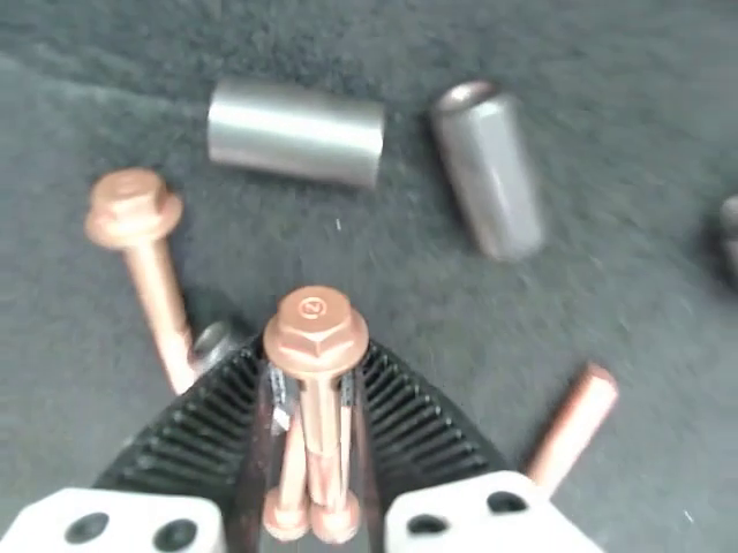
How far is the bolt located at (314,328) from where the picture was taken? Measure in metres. 0.113
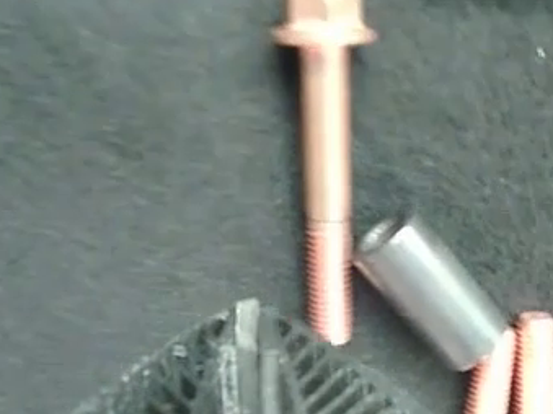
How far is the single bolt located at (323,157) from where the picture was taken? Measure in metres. 0.147
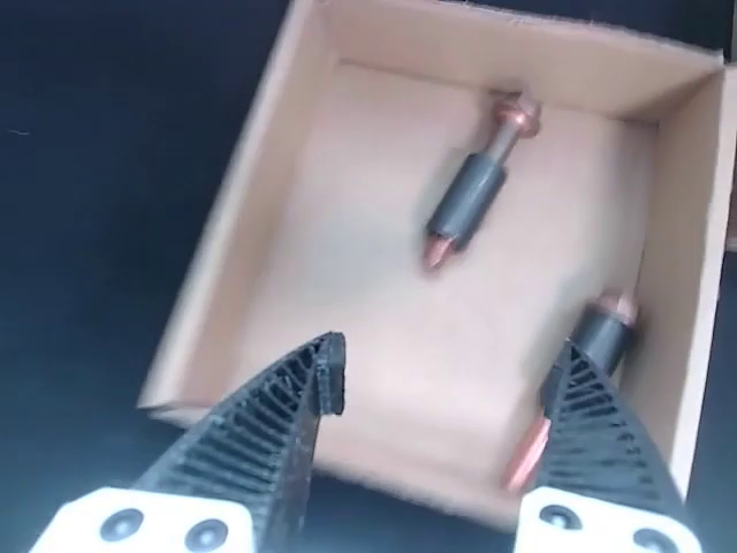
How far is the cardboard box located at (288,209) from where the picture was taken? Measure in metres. 0.203
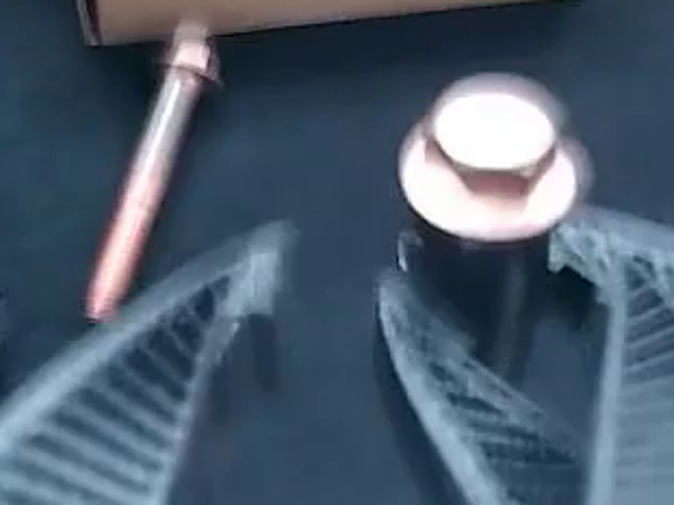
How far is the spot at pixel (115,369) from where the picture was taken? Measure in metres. 0.107
